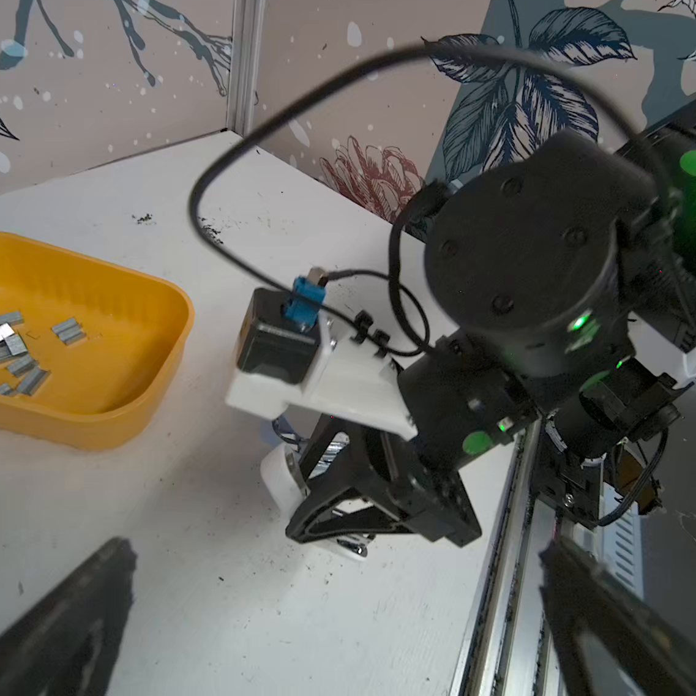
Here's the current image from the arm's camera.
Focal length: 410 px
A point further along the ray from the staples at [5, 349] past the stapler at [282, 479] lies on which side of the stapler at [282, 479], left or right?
right

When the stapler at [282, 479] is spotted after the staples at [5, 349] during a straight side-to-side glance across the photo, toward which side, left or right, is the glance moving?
right

